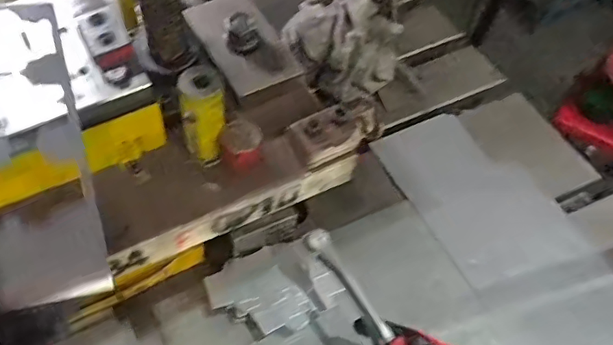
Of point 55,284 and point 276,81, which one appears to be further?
point 276,81

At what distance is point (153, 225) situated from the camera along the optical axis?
0.524 m

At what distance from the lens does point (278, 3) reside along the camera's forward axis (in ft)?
2.819

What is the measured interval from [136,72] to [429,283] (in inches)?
15.93

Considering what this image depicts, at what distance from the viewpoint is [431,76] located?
34.46 inches

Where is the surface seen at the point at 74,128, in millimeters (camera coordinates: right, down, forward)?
(-182, -35, 400)

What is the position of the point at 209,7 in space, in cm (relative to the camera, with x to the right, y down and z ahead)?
(-11.8, -19.4, 64.1)

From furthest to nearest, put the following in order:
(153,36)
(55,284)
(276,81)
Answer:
1. (276,81)
2. (153,36)
3. (55,284)

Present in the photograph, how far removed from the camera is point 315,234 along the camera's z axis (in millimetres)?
530

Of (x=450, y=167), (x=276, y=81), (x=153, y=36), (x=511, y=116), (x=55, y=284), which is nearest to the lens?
(x=55, y=284)

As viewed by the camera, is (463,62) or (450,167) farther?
(463,62)

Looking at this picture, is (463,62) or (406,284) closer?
(406,284)

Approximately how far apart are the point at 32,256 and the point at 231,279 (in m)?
0.264

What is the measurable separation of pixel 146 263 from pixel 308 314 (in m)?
0.181

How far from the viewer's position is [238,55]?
1.972ft

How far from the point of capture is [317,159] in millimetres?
539

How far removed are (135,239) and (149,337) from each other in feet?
0.393

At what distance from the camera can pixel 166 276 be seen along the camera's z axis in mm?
568

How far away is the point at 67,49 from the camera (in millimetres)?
501

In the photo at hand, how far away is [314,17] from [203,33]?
0.212 m

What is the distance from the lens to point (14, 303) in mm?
330

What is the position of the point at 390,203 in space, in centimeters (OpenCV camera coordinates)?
(9.9, 4.0, 69.6)

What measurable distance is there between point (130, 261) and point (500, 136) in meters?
0.581
